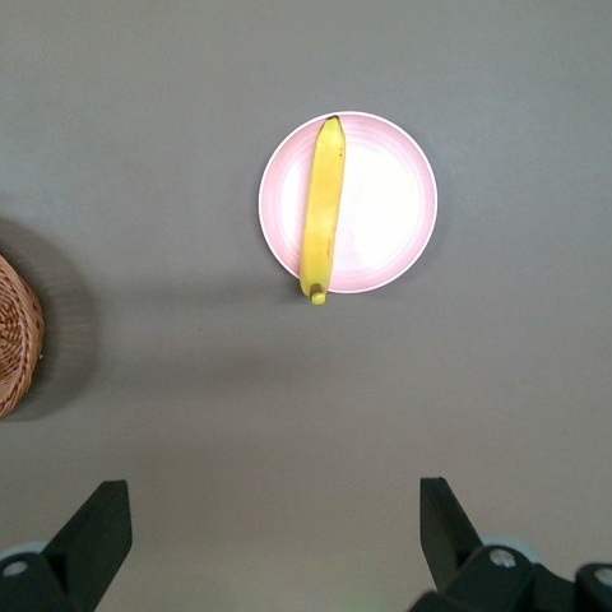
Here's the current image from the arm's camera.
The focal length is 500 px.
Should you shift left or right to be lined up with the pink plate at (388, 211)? Right.
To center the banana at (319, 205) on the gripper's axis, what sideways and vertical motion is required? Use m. 0.027 metres right, 0.126 metres up.
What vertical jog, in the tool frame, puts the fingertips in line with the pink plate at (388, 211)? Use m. 0.123 metres up.
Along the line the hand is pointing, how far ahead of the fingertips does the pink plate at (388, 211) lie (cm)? 41.2 centimetres.
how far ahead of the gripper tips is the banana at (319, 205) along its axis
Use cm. 38.2 centimetres.
